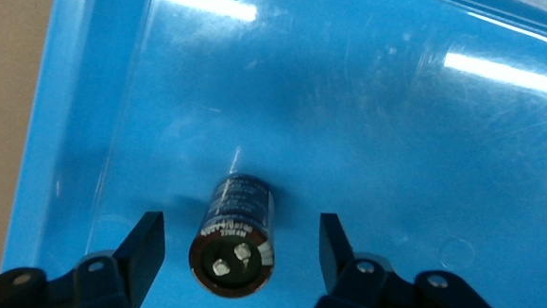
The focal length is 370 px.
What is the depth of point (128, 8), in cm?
14.6
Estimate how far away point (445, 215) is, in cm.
17.2
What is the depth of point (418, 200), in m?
0.171
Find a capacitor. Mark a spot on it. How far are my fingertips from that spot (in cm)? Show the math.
Where the fingertips would meet: pixel (240, 241), depth ≈ 16.4 cm
Capacitor: pixel (236, 234), depth ≈ 12.6 cm
Forward = object depth - fingertip depth = 12.6 - 16.4 = -3.8 cm
Right of the fingertips ≈ 0.1 cm
Down from the fingertips ≈ -1.7 cm
Straight-line distance = √(forward² + right² + down²) = √((-3.8)² + 0.1² + (-1.7)²) = 4.2 cm
